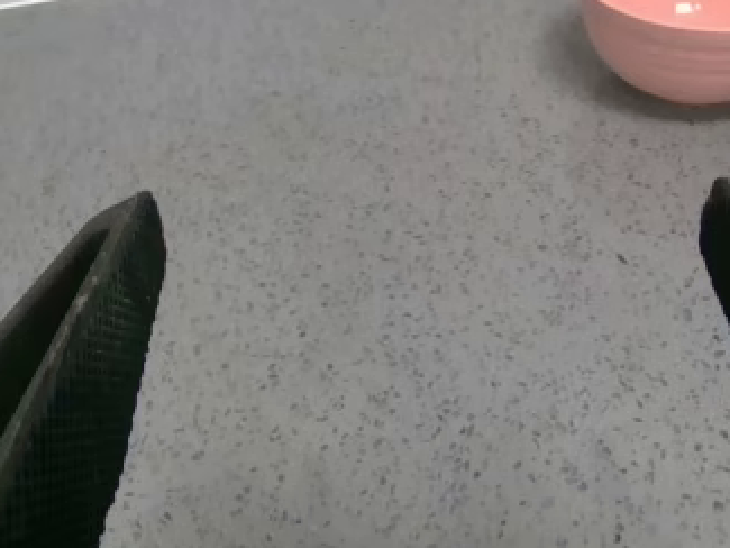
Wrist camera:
Are the camera and point (609, 416) separated by more than 50cm?
No.
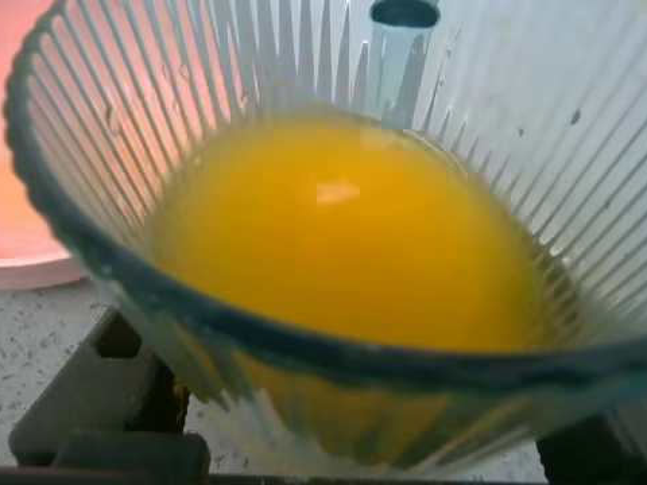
Are the camera and point (88, 303) separated by more than 10cm?
Yes.
